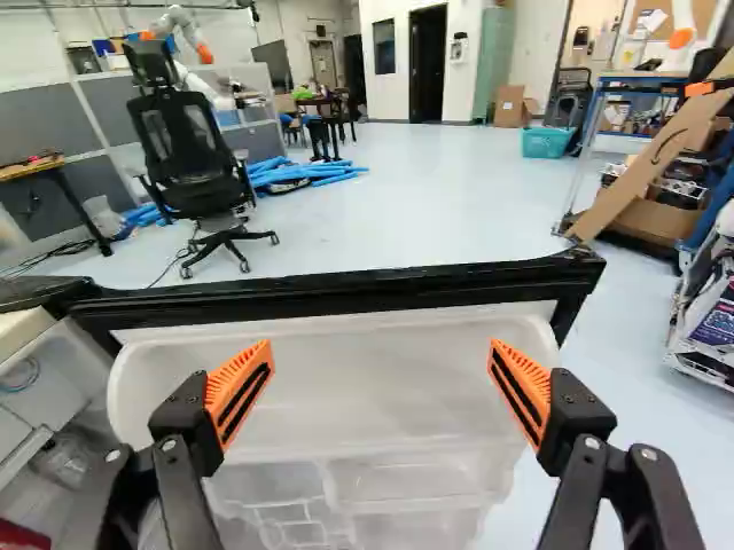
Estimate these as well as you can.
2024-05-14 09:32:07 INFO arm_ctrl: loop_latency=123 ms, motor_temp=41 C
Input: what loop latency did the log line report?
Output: 123 ms
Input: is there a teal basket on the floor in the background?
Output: Yes, there's a teal basket on the floor toward the back right.
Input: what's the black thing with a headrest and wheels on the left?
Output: It's an office chair.
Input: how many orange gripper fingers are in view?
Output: Two orange fingers.
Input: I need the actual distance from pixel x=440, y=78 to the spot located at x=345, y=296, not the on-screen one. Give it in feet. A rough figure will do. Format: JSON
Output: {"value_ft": 24}
